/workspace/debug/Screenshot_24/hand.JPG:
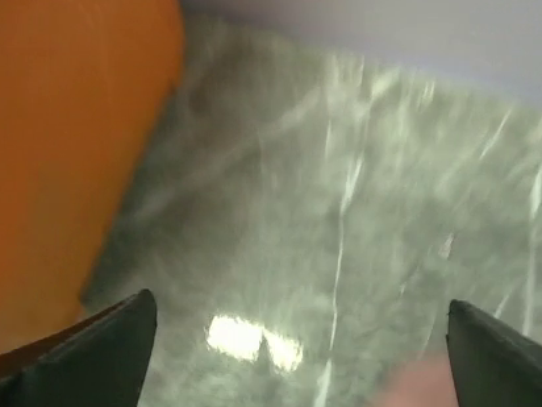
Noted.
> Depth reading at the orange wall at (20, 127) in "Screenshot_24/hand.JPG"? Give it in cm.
17.0
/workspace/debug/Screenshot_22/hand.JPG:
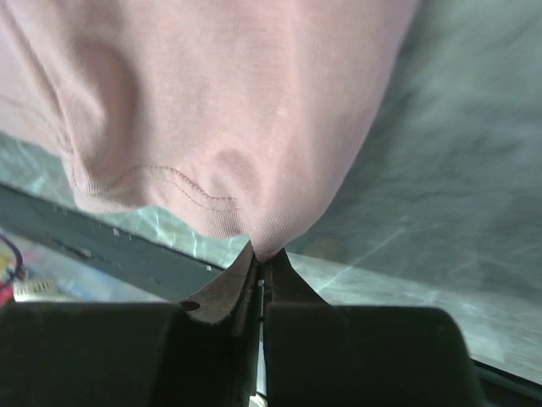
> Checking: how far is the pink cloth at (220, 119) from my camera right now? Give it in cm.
10.2
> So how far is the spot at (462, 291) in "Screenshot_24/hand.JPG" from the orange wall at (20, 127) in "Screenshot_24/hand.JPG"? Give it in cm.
20.7
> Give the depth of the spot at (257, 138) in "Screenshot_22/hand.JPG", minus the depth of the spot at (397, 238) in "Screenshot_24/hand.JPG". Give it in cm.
-16.9
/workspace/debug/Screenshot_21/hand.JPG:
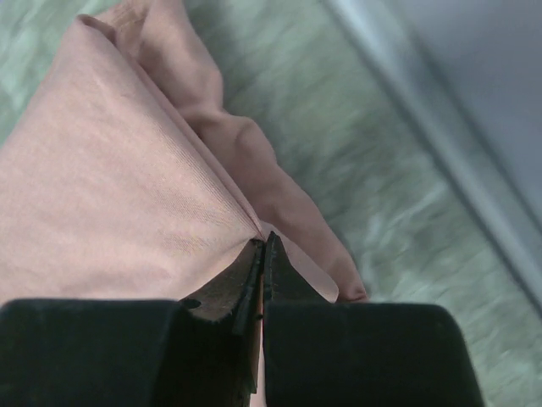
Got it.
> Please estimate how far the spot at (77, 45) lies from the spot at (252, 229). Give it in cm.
10.2
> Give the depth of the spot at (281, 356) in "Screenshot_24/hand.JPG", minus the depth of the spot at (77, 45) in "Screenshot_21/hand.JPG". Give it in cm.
12.6
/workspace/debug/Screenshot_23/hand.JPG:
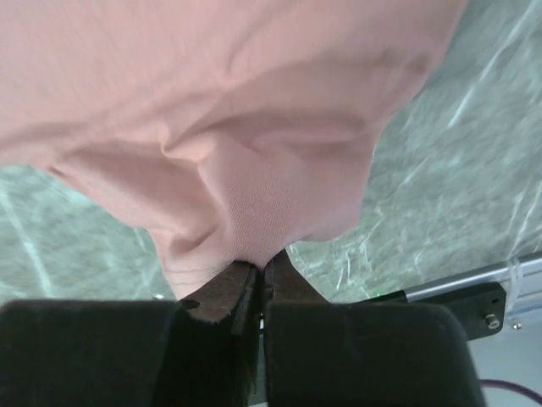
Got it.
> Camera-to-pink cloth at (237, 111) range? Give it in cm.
17.7
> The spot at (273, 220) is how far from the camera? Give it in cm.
14.0
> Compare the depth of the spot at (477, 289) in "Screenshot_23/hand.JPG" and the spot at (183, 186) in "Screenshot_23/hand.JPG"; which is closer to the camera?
spot at (183, 186) in "Screenshot_23/hand.JPG"
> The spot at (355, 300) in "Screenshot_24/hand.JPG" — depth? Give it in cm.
26.1
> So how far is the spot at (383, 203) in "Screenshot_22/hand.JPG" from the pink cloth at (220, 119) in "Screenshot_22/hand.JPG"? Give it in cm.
5.6
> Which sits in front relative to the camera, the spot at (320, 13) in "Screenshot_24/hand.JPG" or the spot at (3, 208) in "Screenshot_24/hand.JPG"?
spot at (3, 208) in "Screenshot_24/hand.JPG"
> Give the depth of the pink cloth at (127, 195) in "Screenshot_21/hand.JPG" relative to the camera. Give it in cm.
15.3
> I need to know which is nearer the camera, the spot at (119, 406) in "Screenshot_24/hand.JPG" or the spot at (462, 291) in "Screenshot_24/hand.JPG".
spot at (119, 406) in "Screenshot_24/hand.JPG"
